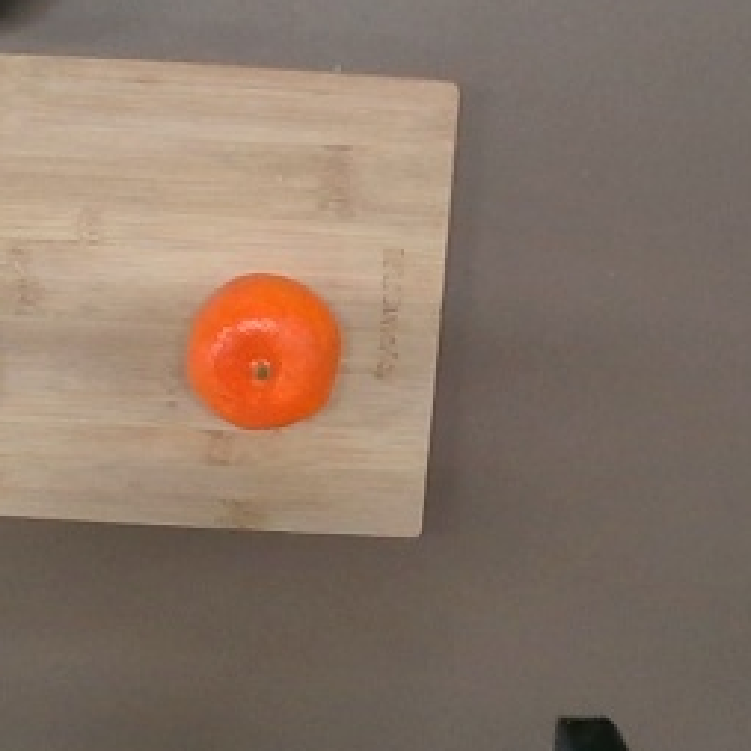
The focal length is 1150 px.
[request] How wide is the orange at (265,339), for grasping purposes?
[reply] About 7 centimeters
[request] What's the distance from my viewpoint to the orange at (265,339)?
[reply] About 53 centimeters
